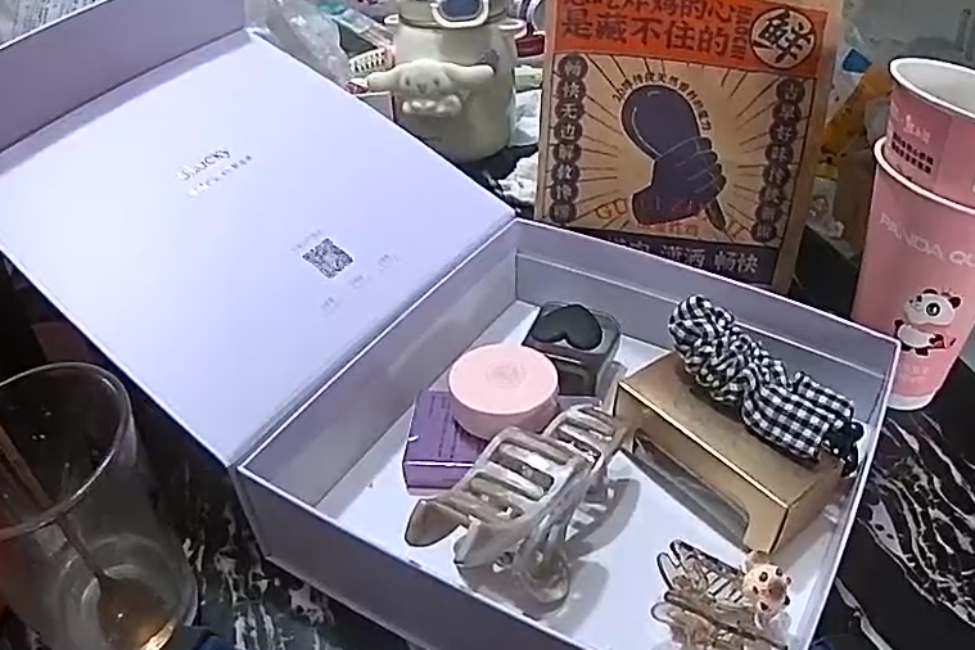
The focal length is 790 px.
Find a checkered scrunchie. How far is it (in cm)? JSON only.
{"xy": [780, 406], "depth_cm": 31.4}
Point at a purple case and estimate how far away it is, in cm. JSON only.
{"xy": [445, 452], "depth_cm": 35.3}
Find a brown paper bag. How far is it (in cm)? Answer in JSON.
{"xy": [694, 41], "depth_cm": 35.1}
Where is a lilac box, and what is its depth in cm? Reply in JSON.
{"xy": [272, 256], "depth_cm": 35.0}
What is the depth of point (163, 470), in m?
0.372
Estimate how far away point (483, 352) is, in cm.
36.9
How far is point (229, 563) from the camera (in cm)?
33.3
